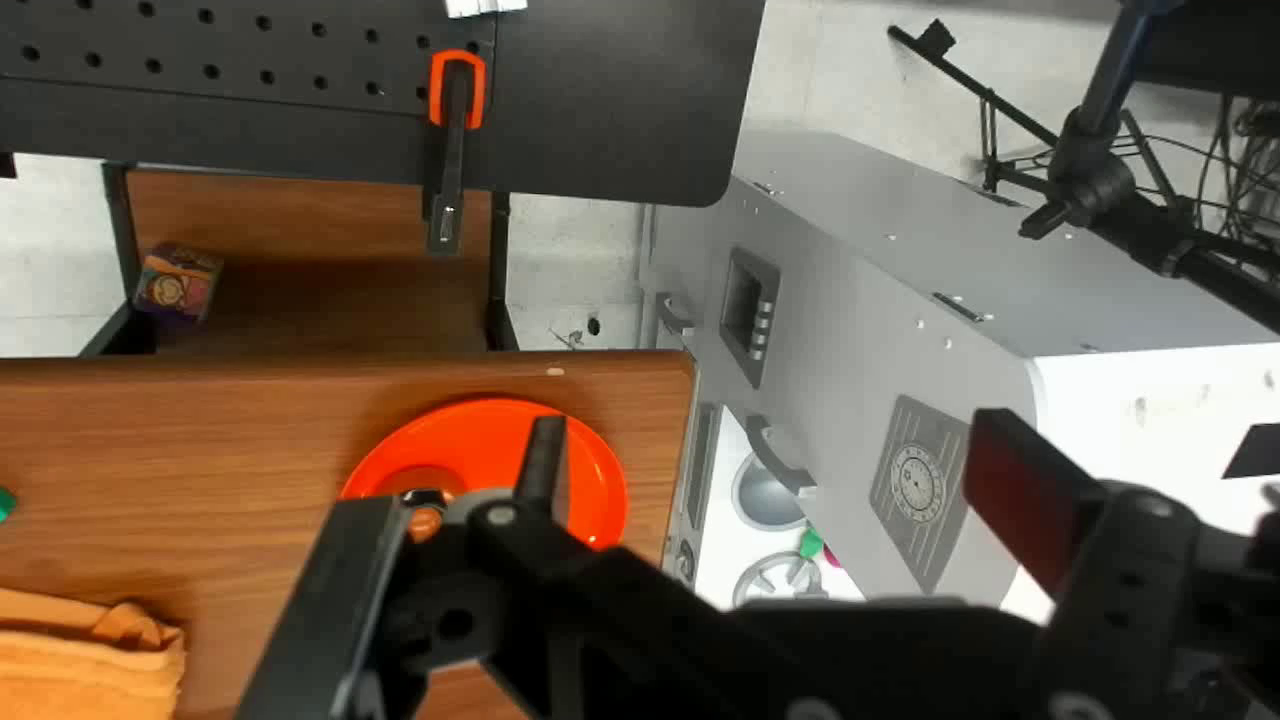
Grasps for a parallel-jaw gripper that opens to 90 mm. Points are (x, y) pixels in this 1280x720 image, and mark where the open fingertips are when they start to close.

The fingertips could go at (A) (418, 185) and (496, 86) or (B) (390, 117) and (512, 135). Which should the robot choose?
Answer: B

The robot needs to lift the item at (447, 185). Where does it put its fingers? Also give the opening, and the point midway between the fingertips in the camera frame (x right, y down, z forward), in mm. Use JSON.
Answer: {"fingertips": [[413, 145], [481, 154]], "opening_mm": 35, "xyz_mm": [-106, -116, 396]}

